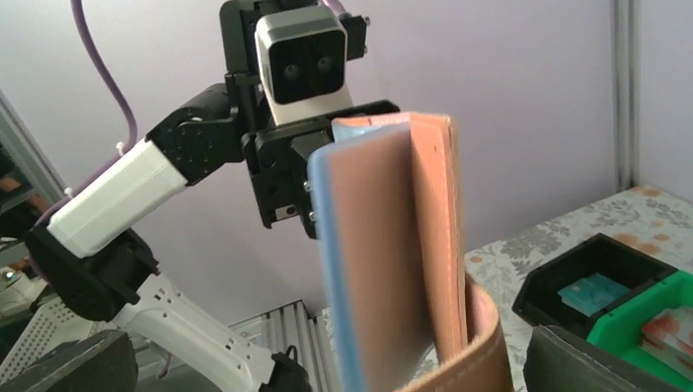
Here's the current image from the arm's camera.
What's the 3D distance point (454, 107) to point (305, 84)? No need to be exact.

approximately 594 millimeters

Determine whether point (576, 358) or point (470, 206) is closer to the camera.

point (576, 358)

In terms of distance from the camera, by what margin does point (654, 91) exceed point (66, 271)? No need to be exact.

approximately 370 millimeters

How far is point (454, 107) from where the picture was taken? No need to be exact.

approximately 773 millimeters

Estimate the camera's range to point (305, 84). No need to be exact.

approximately 228 millimeters

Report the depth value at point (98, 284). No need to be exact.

approximately 420 millimeters

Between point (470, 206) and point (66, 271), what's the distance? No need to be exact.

approximately 703 millimeters

